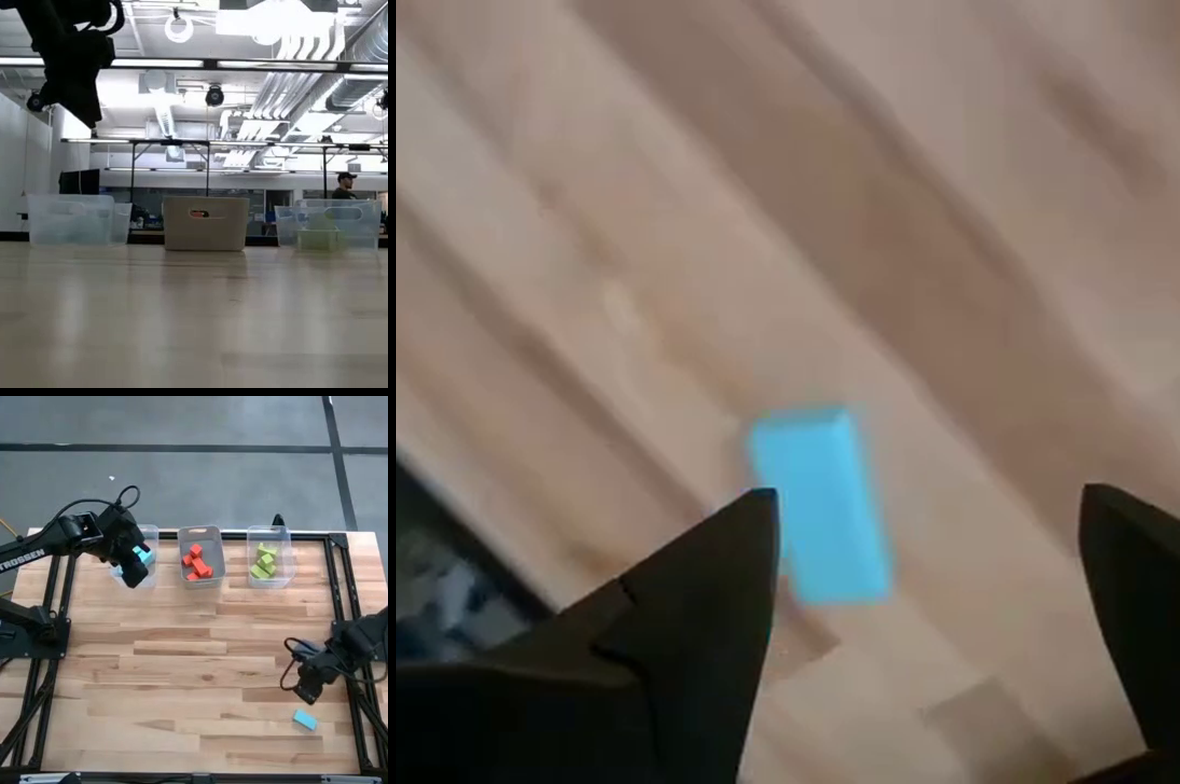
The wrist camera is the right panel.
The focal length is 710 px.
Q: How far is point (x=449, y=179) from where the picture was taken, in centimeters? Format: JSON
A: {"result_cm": 23.7}
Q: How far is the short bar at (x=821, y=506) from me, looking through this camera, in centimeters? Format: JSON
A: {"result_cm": 22.0}
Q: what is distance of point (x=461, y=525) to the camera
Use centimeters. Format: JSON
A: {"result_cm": 29.4}
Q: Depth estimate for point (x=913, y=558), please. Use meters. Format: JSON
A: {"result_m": 0.224}
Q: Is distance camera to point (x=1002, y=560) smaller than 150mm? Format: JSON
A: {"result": false}
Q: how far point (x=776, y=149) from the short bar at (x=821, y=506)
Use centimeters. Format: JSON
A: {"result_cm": 10.6}
